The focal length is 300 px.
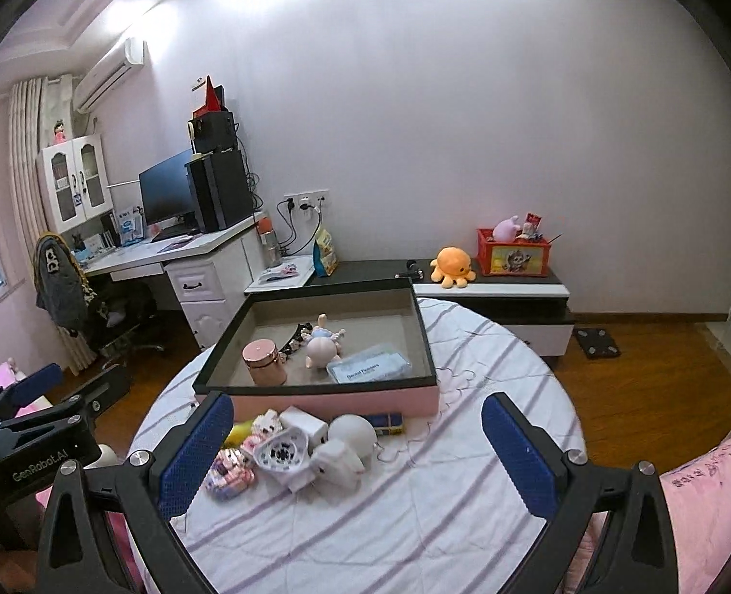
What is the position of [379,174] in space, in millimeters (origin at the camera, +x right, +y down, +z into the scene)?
(69, -596, 1358)

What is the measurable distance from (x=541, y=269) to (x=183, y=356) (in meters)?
2.096

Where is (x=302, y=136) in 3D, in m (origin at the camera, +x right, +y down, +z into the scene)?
(-0.309, -0.808, 1.320)

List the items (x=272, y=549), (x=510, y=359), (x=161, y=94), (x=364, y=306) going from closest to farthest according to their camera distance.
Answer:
(x=272, y=549) < (x=510, y=359) < (x=364, y=306) < (x=161, y=94)

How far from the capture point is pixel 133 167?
4.951 ft

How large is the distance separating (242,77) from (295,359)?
62.80 inches

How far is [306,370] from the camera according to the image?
15.43 inches

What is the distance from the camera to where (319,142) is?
1.324 m

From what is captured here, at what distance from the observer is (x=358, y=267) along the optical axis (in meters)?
1.498

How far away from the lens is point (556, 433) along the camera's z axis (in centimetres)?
24.6

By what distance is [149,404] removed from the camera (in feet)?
4.114

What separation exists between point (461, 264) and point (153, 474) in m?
1.247

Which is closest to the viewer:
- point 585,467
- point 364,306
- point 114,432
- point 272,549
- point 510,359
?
point 585,467

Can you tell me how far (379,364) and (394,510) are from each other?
16.7 centimetres

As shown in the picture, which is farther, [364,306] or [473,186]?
[473,186]

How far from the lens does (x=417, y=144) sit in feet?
4.136

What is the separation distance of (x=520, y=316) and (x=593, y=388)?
1.772ft

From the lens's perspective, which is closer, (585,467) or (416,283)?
(585,467)

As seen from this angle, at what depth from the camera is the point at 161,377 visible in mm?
1459

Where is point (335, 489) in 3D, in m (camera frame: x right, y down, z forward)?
(-0.027, 0.180, 0.236)

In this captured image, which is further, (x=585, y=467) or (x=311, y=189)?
(x=311, y=189)

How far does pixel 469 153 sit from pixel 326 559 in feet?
4.867

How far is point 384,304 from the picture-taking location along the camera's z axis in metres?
0.501
